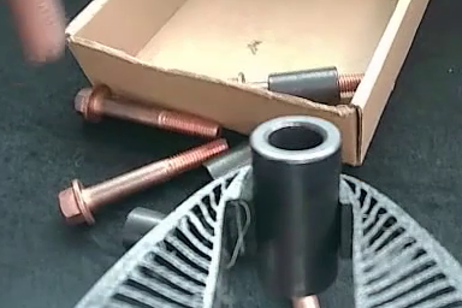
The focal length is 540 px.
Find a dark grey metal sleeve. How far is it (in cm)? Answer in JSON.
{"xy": [317, 84], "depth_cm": 29.8}
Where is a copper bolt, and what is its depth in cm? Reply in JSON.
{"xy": [94, 102], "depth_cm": 29.9}
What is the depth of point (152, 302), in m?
0.089
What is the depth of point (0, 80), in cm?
35.4
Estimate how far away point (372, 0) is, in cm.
36.6
